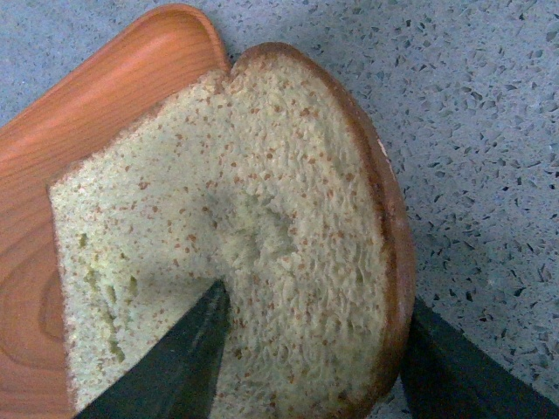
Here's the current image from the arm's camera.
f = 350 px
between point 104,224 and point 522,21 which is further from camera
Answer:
point 104,224
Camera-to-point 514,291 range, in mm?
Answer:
around 95 mm
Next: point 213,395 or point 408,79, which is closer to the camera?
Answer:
point 213,395
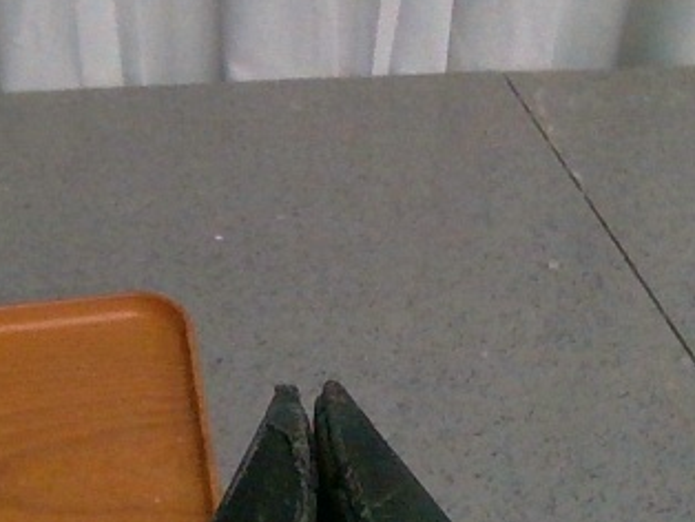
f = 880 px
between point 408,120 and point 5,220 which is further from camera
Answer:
point 408,120
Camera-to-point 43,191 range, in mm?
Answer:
around 565 mm
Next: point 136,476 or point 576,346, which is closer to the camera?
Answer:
point 136,476
